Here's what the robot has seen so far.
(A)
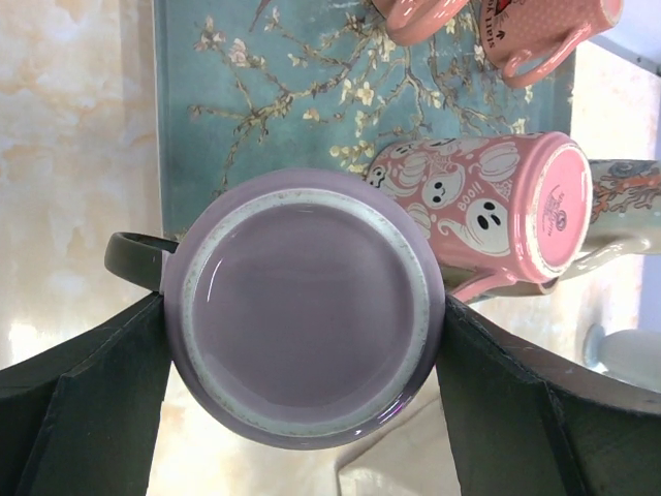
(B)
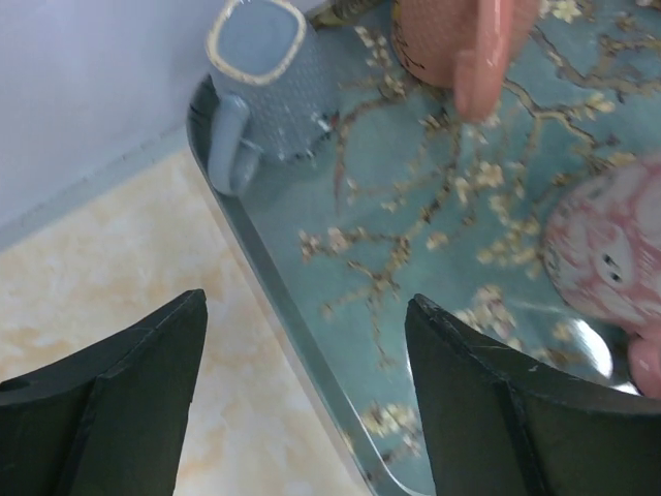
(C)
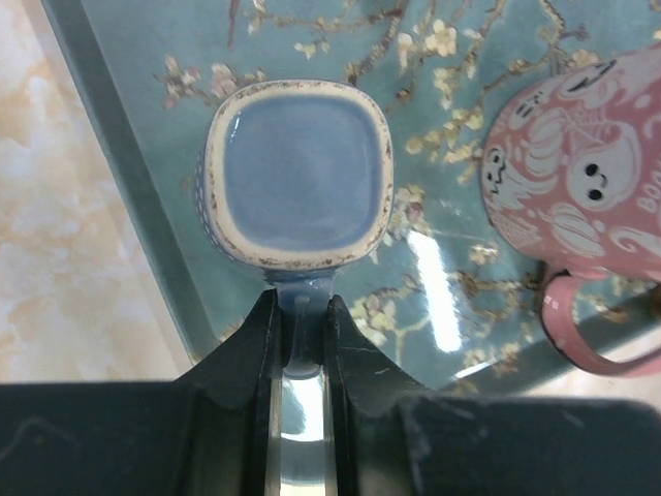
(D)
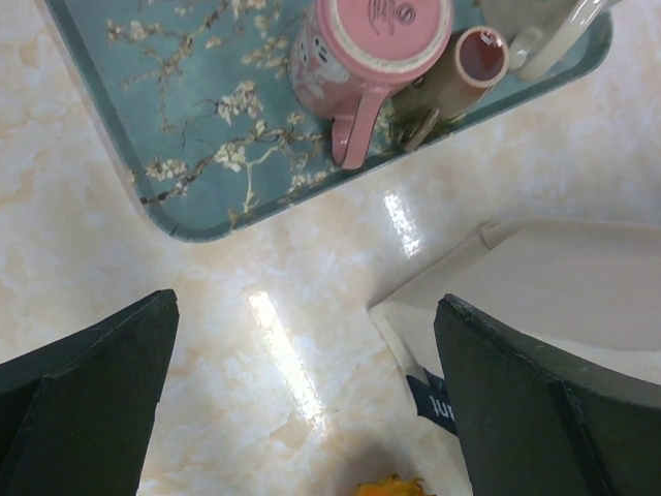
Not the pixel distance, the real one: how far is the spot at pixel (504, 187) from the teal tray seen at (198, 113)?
I'd say 28.2 centimetres.
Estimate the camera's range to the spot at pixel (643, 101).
Roughly 45.6 centimetres.
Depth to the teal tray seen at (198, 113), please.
Its depth is about 35.3 centimetres.
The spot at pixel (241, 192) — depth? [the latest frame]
Close to 36.4 centimetres.
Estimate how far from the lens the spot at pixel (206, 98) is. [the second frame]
27.9 centimetres or so.
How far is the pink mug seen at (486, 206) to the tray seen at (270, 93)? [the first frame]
About 13.9 centimetres apart.
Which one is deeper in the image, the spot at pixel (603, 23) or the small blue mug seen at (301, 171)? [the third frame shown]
The spot at pixel (603, 23), by depth.
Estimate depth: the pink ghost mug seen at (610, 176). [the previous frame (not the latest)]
14.5 centimetres.
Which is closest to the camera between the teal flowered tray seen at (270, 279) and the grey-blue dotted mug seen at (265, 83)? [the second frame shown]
Looks like the grey-blue dotted mug.
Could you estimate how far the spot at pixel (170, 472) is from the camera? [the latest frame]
I'd estimate 36.3 centimetres.
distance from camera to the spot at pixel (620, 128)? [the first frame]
Roughly 63.6 centimetres from the viewpoint.
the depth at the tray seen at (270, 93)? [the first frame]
The tray seen at (270, 93) sits about 26.2 centimetres away.
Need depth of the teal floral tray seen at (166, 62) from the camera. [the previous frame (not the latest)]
I'd say 17.4 centimetres.
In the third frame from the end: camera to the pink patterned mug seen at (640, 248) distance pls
Approximately 18.1 centimetres.
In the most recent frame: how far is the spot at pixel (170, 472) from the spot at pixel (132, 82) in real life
My estimate is 32.0 centimetres.
